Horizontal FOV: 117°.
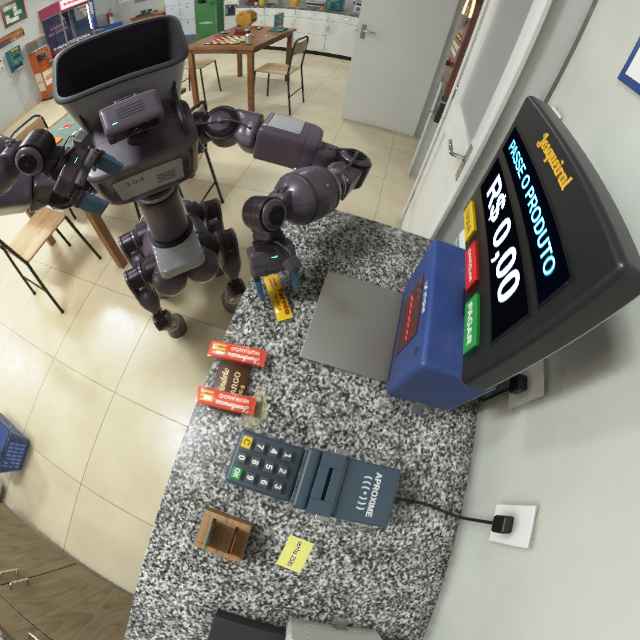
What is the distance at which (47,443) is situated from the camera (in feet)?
3.90

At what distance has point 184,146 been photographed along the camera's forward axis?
650 mm

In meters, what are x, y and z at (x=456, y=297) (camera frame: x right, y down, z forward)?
(0.255, -0.042, 0.550)

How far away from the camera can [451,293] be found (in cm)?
55.3

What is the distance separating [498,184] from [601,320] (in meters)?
0.30

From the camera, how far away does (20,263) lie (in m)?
1.67

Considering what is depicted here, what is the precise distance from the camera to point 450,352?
496mm

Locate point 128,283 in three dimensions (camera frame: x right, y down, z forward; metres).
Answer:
(-0.773, -0.147, 1.102)

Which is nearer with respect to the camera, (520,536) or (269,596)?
(520,536)

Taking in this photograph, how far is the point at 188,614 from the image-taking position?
1.285 feet

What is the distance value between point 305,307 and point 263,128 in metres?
0.47

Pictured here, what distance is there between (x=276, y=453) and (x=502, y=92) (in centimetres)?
104.0

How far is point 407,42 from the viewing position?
1926 mm

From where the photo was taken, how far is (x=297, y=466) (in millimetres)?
536

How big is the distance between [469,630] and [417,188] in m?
2.08

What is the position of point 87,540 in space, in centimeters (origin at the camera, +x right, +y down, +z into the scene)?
(-118.4, 112.3, 100.4)

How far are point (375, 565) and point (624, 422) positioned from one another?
0.51 m

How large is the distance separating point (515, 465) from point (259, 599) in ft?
1.80

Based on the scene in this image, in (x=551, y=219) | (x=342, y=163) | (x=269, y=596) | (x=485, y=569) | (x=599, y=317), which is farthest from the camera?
(x=342, y=163)

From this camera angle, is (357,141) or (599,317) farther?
(357,141)

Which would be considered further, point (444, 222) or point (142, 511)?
point (142, 511)

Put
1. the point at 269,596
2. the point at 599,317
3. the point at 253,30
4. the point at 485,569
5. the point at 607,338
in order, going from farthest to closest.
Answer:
the point at 253,30, the point at 269,596, the point at 485,569, the point at 607,338, the point at 599,317

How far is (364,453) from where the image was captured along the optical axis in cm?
59.6
